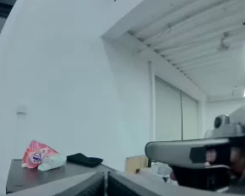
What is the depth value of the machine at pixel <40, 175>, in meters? ~0.492 m
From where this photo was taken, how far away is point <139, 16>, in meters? ~1.461 m
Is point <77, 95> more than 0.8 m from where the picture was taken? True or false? true
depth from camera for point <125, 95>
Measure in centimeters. ~192.9 cm
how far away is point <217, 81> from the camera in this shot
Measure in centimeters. ~365.3 cm
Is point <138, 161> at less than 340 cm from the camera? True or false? true
